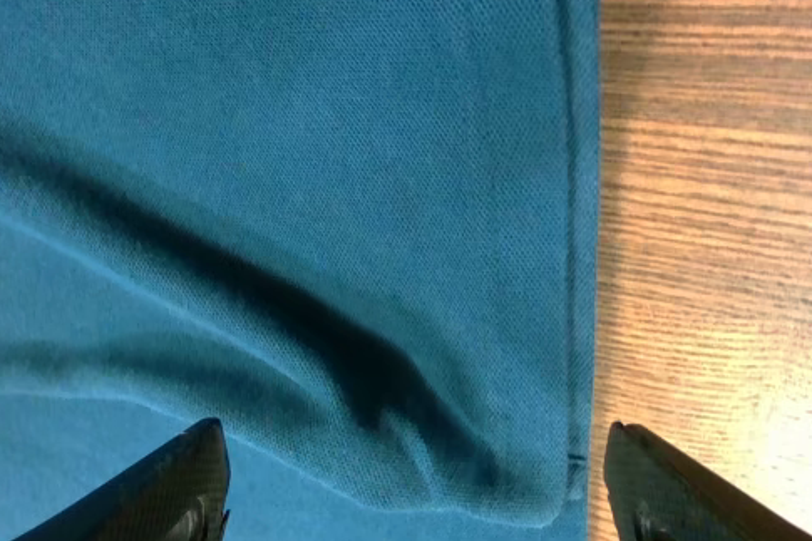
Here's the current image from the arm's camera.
required vertical end effector shift to the blue cloth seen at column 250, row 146, wrist frame = up: 36 millimeters
fingertip advance needed to reach the blue cloth = 70 millimeters
